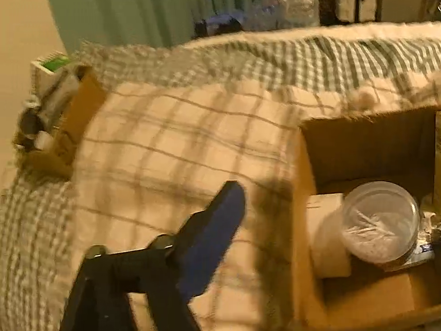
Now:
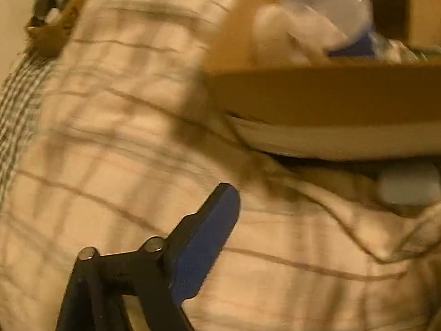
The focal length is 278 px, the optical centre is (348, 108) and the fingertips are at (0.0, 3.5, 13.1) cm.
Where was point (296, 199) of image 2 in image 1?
out of view
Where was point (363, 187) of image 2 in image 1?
out of view
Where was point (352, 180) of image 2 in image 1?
out of view
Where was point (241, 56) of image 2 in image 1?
[308, 279]
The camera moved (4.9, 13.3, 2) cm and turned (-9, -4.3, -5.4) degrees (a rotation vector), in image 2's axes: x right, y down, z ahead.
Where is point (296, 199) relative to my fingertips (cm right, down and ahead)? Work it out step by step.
In image 1: out of view, so can't triangulate
Depth ≈ 17.6 cm
Right of the camera ≈ -3.4 cm
Down from the camera ≈ 6.1 cm
Offset = (right, down, depth) - fingertips = (-3.4, 6.1, 17.6) - (0.0, 3.5, 13.1) = (-3.4, 2.6, 4.5) cm
Would closing now pinch that exact spot? no
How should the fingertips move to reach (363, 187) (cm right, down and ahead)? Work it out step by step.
In image 1: out of view, so can't triangulate
Depth ≈ 19.5 cm
Right of the camera ≈ 1.1 cm
Down from the camera ≈ 5.7 cm
Offset = (right, down, depth) - fingertips = (1.1, 5.7, 19.5) - (0.0, 3.5, 13.1) = (1.1, 2.2, 6.4) cm
Would closing now pinch that exact spot? no
